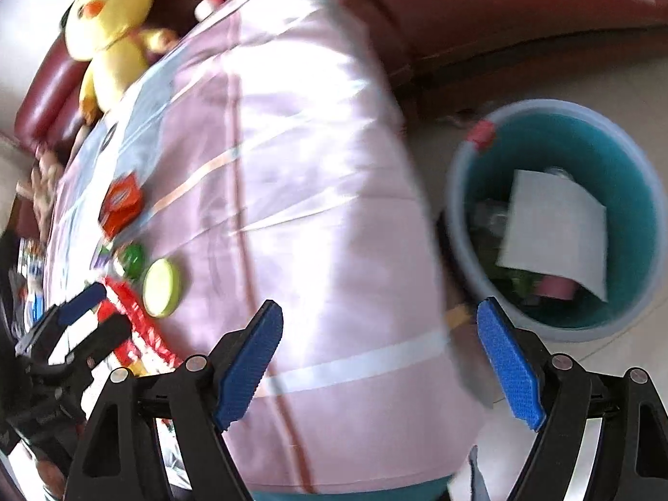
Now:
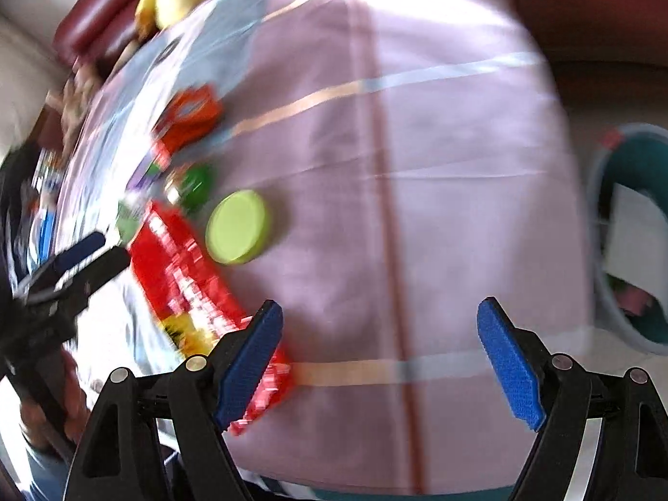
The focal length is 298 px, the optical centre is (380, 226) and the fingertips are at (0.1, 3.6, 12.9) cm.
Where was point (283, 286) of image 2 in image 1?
[191, 328]
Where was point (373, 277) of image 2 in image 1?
[240, 313]
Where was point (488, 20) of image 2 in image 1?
[325, 60]
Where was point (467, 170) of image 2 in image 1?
[299, 211]
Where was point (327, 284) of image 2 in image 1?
[215, 322]
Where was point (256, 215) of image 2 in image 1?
[169, 277]
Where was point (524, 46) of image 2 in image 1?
[357, 75]
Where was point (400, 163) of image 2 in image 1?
[252, 217]
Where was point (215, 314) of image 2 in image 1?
[155, 356]
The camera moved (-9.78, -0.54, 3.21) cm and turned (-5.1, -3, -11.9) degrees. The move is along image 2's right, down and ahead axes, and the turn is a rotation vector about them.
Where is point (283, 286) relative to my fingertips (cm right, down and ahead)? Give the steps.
In image 1: (191, 328)
Lens distortion: too large to triangulate
Estimated depth ≈ 18.9 cm
Right of the camera ≈ -6.5 cm
Down from the camera ≈ 4.0 cm
Offset = (right, down, depth) - fingertips = (-6.5, 4.0, 18.9) - (0.1, 3.6, 12.9) = (-6.6, 0.4, 6.0) cm
Is that point where the fingertips would close? no
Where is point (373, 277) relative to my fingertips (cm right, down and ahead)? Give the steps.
In image 1: (240, 313)
Lens distortion: too large to triangulate
Estimated depth ≈ 17.5 cm
Right of the camera = (x - centre x) · depth / focal length = (373 - 380) · 17.5 / 298 = -0.4 cm
Down from the camera = (y - centre y) · depth / focal length = (277 - 226) · 17.5 / 298 = 3.0 cm
Offset = (right, down, depth) - fingertips = (-0.4, 3.0, 17.5) - (0.1, 3.6, 12.9) = (-0.5, -0.6, 4.6) cm
Is that point where the fingertips would close? no
